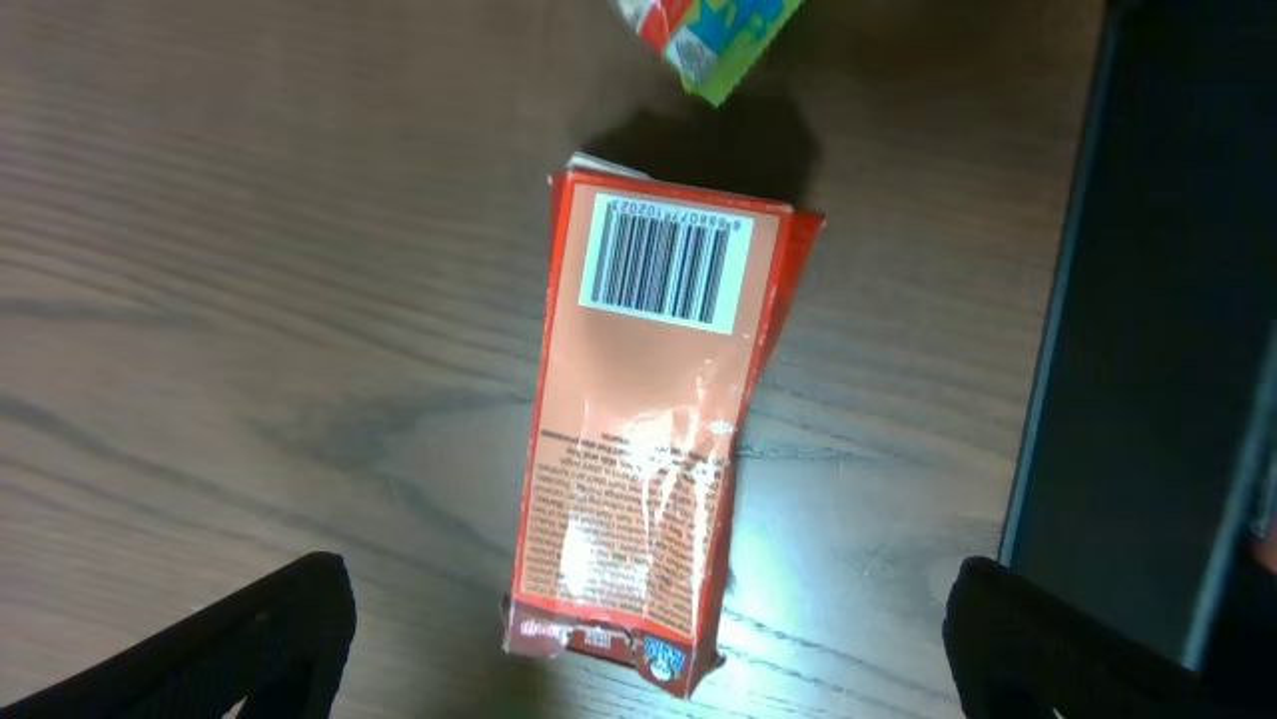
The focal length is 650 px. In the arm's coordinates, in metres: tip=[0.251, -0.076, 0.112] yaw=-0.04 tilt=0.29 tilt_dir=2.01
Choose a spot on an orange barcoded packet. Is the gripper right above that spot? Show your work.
Orange barcoded packet: at (675, 258)
Going straight down, the gripper lands at: (679, 436)
Gap right in the picture ≈ -0.002 m
Gap up in the picture ≈ 0.045 m
Picture right, in the arm's axes = (cos(yaw), sin(yaw)) = (cos(-0.04), sin(-0.04)) = (0.999, -0.040)
Picture up, in the arm's axes = (-sin(yaw), cos(yaw)) = (0.040, 0.999)
Move = gap right × picture right + gap up × picture up = -0.002 × (0.999, -0.040) + 0.045 × (0.040, 0.999) = (0.000, 0.045) m
New position = tip + move = (0.251, -0.076) + (0.000, 0.045) = (0.251, -0.031) m
Length of the move = √(0.000² + 0.045²) = 0.045 m
Lined up (within 0.02 m)? 0.045 ≥ 0.02, so no
